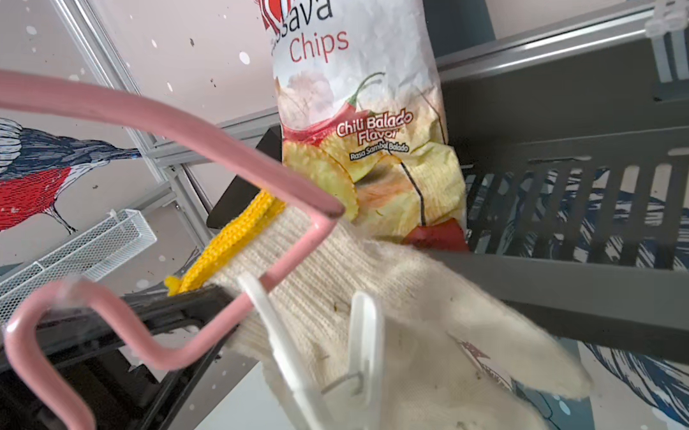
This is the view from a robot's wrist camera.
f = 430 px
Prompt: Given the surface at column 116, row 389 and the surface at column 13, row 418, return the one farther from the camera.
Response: The surface at column 116, row 389

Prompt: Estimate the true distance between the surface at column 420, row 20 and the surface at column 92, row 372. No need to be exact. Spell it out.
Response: Two hundred twenty-one millimetres

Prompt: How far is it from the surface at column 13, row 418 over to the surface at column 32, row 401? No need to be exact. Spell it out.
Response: Seven millimetres

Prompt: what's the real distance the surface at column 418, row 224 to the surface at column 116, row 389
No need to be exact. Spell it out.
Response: One hundred sixty-nine millimetres

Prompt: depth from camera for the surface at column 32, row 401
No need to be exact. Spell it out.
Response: One hundred forty-nine millimetres

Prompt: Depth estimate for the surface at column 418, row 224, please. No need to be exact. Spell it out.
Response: Two hundred fifty-six millimetres

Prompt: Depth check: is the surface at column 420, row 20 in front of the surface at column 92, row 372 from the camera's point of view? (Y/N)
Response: N

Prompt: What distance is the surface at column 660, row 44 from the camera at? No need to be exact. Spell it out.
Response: One hundred ninety-seven millimetres

